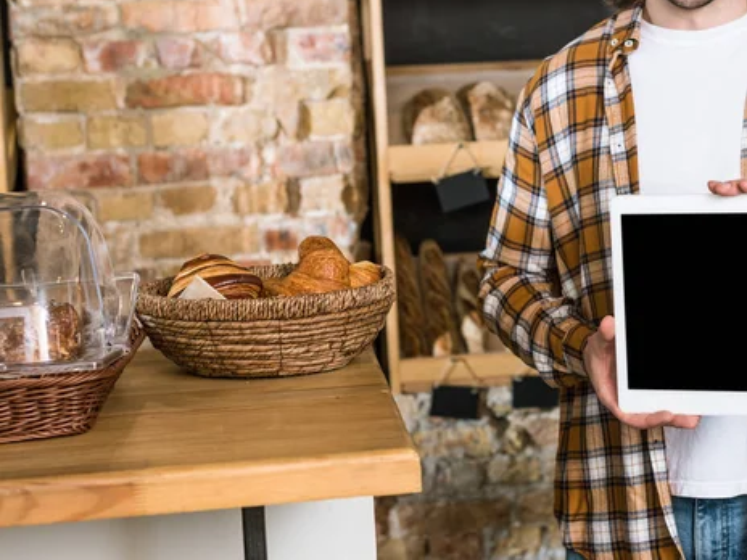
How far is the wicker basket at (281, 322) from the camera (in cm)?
151.4
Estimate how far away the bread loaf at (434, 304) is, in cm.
290.0
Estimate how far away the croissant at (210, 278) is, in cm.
156.7
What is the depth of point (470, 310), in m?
2.896
